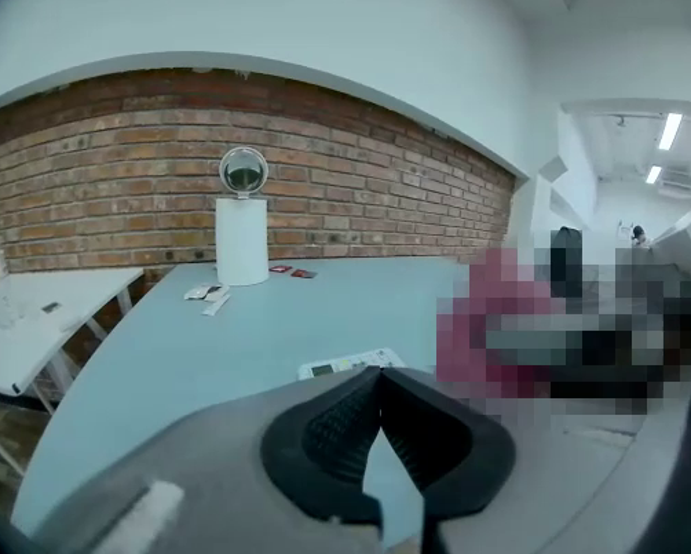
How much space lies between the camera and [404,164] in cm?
86.6

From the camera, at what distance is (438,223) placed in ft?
3.457

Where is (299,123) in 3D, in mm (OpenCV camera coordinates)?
(-187, -561, 656)

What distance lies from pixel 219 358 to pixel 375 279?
480 millimetres

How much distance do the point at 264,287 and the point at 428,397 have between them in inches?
20.25

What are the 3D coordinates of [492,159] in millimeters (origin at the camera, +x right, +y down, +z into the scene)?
(924, -762, 1008)

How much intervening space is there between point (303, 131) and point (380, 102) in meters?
0.336

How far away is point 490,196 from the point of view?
1.180 meters

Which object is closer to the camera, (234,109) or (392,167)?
(234,109)

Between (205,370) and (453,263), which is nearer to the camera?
(205,370)

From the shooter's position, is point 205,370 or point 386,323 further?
point 386,323

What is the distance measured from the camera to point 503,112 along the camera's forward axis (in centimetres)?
85.2

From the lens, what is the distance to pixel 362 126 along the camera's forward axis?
29.16 inches

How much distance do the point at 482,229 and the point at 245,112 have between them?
1.495m

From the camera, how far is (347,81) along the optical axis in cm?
55.6

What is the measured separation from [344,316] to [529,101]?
213.1 centimetres

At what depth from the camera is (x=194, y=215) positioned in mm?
631

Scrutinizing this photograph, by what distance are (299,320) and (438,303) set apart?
33.7cm

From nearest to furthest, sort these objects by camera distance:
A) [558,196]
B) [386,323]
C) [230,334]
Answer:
[230,334] < [386,323] < [558,196]

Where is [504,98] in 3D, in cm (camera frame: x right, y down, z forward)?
(99.3, -116.9, 82.5)

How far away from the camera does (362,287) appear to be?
576mm

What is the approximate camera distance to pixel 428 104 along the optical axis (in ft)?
2.204

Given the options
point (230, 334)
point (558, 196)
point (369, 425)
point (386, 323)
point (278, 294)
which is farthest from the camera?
point (558, 196)
